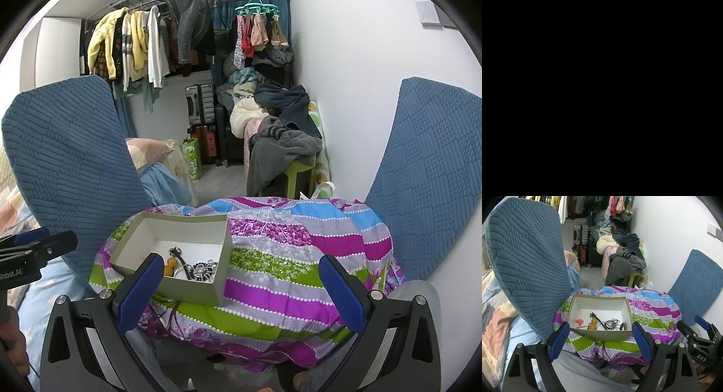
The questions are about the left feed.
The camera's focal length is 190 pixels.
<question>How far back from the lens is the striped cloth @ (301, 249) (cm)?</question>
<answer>Approx. 45.7 cm.</answer>
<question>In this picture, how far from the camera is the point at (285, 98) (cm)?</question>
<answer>Approx. 107.6 cm.</answer>
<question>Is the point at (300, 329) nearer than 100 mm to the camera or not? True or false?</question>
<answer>False.</answer>
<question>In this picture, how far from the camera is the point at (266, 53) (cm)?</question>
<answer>Approx. 115.6 cm.</answer>
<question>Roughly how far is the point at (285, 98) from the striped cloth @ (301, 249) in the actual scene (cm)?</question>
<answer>Approx. 103.6 cm.</answer>
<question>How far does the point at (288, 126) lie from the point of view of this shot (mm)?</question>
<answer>Approx. 937 mm.</answer>
